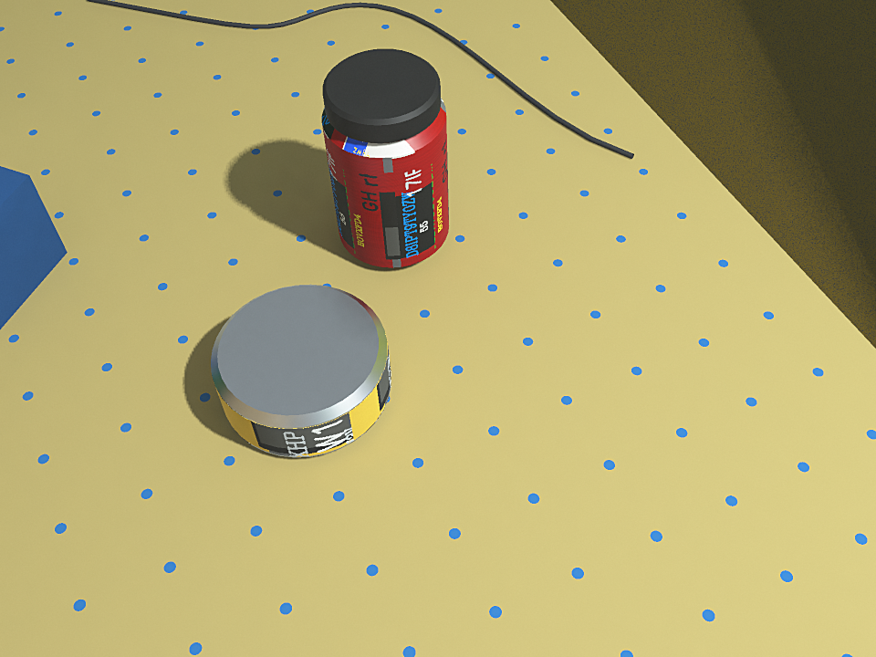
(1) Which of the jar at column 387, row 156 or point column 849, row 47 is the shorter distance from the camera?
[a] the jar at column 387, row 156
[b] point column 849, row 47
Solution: a
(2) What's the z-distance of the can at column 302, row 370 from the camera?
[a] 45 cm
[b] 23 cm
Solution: a
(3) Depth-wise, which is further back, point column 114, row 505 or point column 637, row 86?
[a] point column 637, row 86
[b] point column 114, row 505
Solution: a
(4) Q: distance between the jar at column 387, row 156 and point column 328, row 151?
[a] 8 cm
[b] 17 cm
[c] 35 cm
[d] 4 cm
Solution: d
